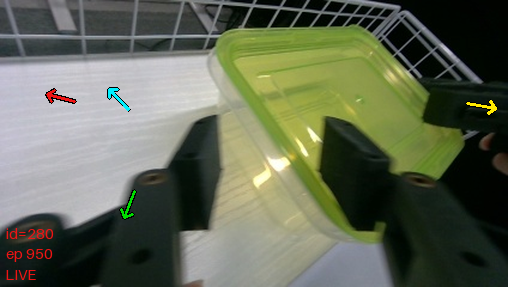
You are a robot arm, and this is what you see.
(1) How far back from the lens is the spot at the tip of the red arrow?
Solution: 119 mm
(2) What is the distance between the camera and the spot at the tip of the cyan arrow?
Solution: 136 mm
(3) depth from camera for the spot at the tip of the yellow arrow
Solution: 156 mm
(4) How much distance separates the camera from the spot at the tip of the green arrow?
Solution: 60 mm
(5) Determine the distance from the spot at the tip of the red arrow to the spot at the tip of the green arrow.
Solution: 97 mm
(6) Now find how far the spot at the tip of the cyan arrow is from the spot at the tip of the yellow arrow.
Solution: 224 mm
